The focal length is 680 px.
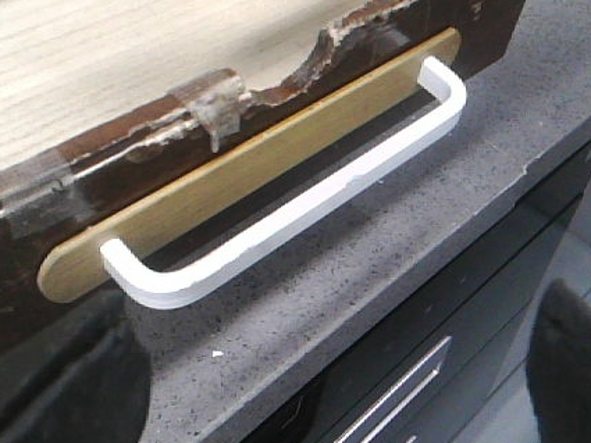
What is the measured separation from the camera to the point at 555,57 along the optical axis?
0.518 m

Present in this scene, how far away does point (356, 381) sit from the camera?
50.3cm

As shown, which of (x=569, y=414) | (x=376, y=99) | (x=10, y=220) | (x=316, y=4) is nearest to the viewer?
(x=569, y=414)

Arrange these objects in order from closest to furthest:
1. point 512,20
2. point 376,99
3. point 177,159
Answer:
1. point 177,159
2. point 376,99
3. point 512,20

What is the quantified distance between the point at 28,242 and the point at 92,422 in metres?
0.126

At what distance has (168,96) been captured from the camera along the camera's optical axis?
221mm

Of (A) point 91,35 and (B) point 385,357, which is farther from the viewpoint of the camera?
(B) point 385,357

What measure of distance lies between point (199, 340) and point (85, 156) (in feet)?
0.618

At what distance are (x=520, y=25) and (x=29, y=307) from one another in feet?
1.494

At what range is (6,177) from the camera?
195mm

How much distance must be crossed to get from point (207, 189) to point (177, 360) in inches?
5.98

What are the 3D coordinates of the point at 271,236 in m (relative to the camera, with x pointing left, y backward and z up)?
(0.008, -0.232, -0.005)

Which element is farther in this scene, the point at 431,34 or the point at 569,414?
the point at 431,34

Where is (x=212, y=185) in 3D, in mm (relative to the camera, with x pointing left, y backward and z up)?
(29, -242, 13)

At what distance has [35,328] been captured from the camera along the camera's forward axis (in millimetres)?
238

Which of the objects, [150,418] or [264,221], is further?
[150,418]

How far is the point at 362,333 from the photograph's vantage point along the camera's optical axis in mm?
415

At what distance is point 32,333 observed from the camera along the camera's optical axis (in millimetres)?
238

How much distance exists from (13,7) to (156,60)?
82 millimetres

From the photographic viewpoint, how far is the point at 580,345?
92 mm

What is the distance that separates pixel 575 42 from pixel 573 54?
1.7 centimetres

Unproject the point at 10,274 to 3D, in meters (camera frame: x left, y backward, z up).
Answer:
(0.084, -0.211, -0.015)

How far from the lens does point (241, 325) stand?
37.8cm
